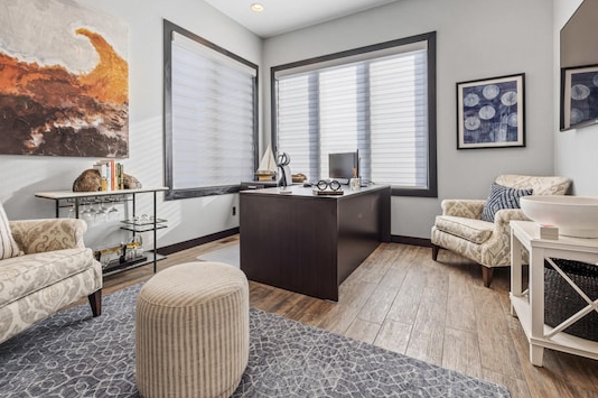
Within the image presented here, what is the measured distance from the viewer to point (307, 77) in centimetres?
430

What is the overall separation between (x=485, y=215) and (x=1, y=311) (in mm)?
3400

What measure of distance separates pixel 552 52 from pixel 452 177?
1481 mm

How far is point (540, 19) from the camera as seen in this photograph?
2.88 m

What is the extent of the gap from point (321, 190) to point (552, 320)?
151 cm

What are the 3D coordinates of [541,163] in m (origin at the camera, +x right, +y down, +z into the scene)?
(2.41, -0.37, 2.98)

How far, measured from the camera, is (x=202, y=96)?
3599mm

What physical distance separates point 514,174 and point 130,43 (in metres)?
4.06

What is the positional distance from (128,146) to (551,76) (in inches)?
164

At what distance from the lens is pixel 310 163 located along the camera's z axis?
4.37m

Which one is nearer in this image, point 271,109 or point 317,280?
point 317,280

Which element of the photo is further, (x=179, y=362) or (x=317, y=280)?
(x=317, y=280)

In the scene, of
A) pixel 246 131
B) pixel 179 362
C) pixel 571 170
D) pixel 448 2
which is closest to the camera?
pixel 179 362

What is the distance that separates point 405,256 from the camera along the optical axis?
3207mm

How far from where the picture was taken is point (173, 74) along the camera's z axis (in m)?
3.22

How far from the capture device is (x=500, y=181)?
9.78ft

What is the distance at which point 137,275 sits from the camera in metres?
2.62

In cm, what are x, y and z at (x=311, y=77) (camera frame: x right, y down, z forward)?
(19, -179, 427)

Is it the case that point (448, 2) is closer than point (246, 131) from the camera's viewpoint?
Yes

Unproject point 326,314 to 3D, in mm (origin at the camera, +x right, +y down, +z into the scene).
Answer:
(175, 738, 1957)

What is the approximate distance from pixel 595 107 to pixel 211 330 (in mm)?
2496

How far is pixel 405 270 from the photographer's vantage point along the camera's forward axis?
9.07ft

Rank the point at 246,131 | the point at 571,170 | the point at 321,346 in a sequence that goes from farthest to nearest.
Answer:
1. the point at 246,131
2. the point at 571,170
3. the point at 321,346
